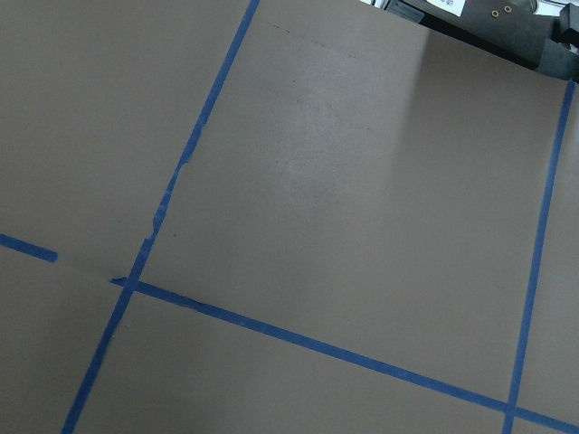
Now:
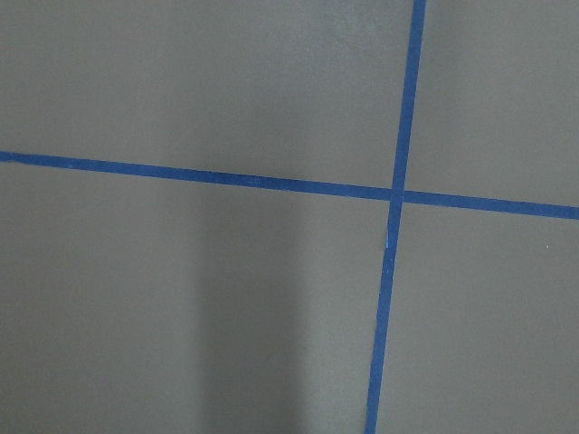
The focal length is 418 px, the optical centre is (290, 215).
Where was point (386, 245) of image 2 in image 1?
out of view
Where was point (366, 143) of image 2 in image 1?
[491, 361]
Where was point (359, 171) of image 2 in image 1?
[484, 383]
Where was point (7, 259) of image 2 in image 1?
[150, 403]
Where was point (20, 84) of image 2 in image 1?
[213, 239]
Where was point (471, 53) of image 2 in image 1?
[565, 310]
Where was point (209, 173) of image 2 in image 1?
[365, 358]
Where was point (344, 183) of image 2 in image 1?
[471, 391]
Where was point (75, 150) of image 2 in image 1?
[250, 310]
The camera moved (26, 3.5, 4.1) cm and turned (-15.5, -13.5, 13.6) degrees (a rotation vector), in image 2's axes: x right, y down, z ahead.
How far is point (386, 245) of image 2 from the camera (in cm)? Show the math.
In image 1: out of view, so can't triangulate
Depth by eye ≈ 35.2 cm
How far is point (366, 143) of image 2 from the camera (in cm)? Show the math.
In image 1: (491, 361)
Lens distortion: small
With the camera's turn undone = (491, 361) rotated by (15.5, 13.5, -13.6) degrees = (637, 188)
Parallax in x = 637 - 366 = 271 px
Pixels from centre = 637 - 290 = 347 px
Depth = (focal length * move right - pixels from centre * move ahead) / parallax = (418 * 26 - 347 * 4.1) / 271 = (10868 - 1422.7) / 271 = 9445.3 / 271 = 34.9 cm
